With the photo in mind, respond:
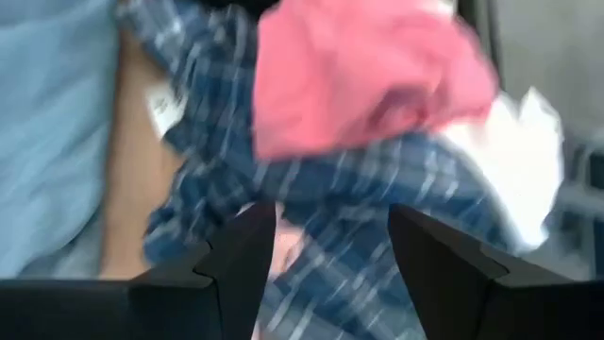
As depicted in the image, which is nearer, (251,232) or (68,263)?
(251,232)

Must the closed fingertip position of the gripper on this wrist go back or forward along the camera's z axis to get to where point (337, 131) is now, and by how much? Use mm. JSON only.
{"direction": "forward", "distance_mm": 49}

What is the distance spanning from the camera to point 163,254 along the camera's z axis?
0.693 ft

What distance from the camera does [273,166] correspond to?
0.602 feet

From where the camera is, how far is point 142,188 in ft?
0.797

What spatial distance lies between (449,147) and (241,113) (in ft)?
0.429

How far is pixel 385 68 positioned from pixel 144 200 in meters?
0.204

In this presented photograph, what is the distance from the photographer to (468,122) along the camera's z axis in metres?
0.196

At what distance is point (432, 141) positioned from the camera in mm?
189

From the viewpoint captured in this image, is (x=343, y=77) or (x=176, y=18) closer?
(x=343, y=77)

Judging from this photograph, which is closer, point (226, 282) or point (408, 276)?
point (226, 282)

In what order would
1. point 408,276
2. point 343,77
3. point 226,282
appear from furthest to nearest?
point 343,77 → point 408,276 → point 226,282

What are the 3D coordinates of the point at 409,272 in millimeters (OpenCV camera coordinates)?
(34, 31, 93)

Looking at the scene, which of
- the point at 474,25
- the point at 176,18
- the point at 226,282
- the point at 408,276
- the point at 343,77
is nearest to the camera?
the point at 226,282

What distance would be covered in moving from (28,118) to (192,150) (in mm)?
100

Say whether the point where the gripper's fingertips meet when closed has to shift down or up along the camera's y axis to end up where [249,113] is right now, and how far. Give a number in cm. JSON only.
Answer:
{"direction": "up", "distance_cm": 5.0}

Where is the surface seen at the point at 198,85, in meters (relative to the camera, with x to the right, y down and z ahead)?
(-0.060, -0.050, 0.182)

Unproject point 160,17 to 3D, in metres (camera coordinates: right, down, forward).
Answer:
(-0.090, -0.099, 0.199)

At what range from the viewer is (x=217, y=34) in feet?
0.606

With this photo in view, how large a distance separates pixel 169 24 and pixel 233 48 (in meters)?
0.057

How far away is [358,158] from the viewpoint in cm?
17.8

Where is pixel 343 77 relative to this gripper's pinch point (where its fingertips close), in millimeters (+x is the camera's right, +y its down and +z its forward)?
(11, -64, 42)

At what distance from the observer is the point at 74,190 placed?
205mm

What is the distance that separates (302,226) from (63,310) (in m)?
0.171

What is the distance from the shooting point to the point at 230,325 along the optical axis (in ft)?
0.228

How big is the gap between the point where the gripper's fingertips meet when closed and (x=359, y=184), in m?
0.076

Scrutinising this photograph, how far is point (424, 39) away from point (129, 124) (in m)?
0.218
